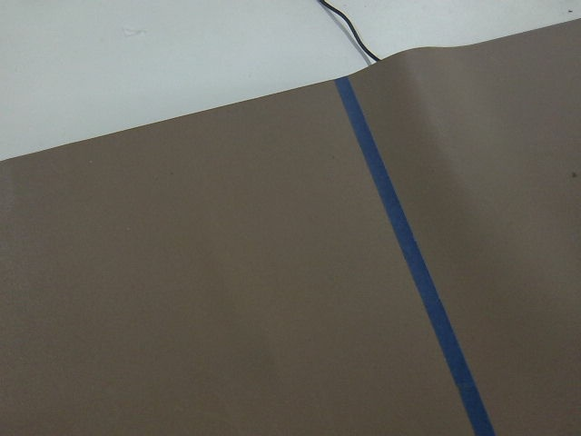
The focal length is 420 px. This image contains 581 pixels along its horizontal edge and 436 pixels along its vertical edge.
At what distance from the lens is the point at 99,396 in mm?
233

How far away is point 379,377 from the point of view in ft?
0.76

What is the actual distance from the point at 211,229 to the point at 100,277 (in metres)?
0.07

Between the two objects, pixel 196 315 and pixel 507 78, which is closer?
pixel 196 315

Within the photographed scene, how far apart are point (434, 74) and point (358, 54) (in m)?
0.16

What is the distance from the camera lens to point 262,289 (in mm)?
252

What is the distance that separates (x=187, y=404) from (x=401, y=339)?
12.4 centimetres

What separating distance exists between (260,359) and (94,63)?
365mm

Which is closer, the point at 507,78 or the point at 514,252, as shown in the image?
the point at 514,252

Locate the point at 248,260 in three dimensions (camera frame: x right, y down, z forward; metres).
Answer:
(-0.026, 0.024, 0.258)

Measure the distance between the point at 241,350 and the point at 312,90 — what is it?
0.596 ft

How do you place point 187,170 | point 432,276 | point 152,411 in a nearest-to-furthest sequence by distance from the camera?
point 152,411, point 432,276, point 187,170

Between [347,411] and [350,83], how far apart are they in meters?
0.21

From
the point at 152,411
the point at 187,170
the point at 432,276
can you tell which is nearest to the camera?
the point at 152,411

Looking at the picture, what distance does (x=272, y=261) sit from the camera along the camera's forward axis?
25.7cm

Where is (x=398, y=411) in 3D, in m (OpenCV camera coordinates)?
(0.057, 0.102, 0.226)

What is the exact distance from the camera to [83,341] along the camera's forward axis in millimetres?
244

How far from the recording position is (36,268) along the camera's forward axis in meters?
0.26

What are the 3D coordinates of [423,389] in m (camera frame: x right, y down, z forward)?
(0.072, 0.092, 0.230)

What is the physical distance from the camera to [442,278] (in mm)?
251

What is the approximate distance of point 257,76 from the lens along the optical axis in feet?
1.41

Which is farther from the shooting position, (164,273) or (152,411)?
(164,273)

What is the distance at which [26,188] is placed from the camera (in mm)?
279
